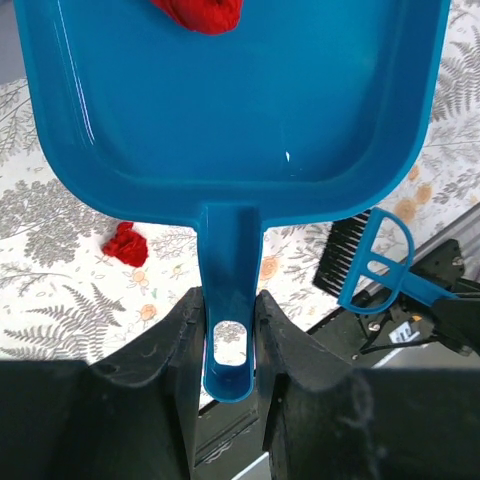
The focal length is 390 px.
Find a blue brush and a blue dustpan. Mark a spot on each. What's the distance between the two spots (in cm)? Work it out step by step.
Blue brush: pixel (348, 259), depth ≈ 37.4 cm
Blue dustpan: pixel (288, 119), depth ≈ 13.1 cm
Gap in the image plane ≈ 10.8 cm
Depth gap = 37.4 − 13.1 = 24.3 cm
Straight-line distance = √(gap in the image plane² + depth gap²) = √(10.8² + 24.3²) = 26.6 cm
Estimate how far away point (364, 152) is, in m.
0.132
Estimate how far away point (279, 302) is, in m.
0.505
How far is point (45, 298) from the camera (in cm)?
39.9
